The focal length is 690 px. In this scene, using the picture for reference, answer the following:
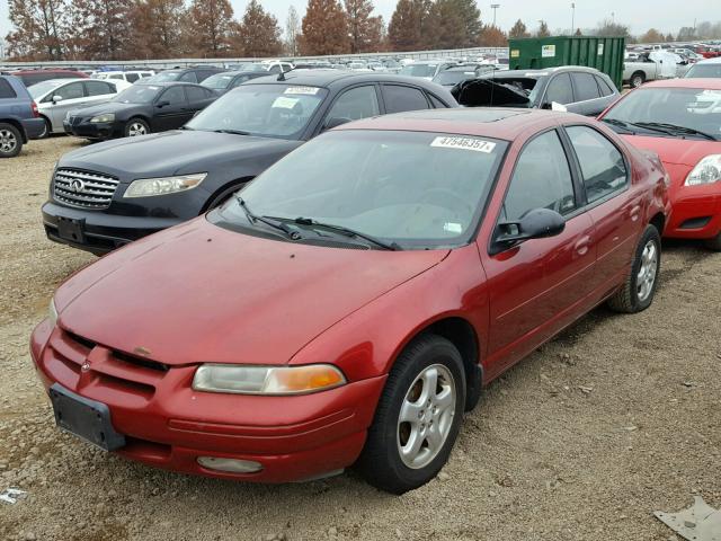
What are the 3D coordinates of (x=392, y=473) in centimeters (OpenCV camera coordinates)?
(13, 82, 279)

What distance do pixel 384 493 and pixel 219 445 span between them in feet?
2.80

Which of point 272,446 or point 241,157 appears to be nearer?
point 272,446

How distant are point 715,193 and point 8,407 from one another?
19.6ft

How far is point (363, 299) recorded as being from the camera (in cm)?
275

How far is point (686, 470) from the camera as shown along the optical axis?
312 cm

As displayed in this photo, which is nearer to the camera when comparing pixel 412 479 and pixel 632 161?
pixel 412 479

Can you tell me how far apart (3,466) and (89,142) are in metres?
13.9

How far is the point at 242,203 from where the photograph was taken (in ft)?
12.6

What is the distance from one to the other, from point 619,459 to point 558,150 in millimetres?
1767

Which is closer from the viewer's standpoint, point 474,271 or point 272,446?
point 272,446

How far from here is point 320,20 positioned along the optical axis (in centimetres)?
7381

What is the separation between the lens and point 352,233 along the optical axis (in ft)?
10.8

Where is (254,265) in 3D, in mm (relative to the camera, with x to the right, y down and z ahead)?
(-474, -23, 3068)

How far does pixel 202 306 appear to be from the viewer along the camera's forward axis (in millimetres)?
2771

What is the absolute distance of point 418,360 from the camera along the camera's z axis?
2.78 m

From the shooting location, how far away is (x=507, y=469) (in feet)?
10.3

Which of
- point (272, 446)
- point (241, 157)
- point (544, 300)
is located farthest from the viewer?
point (241, 157)

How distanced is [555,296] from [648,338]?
1.25m

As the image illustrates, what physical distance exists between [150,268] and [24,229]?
5528 mm

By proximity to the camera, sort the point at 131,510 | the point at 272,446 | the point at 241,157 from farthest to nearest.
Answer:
1. the point at 241,157
2. the point at 131,510
3. the point at 272,446

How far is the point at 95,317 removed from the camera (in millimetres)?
2840

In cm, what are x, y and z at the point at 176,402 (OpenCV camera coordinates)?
(-65, 47, 245)
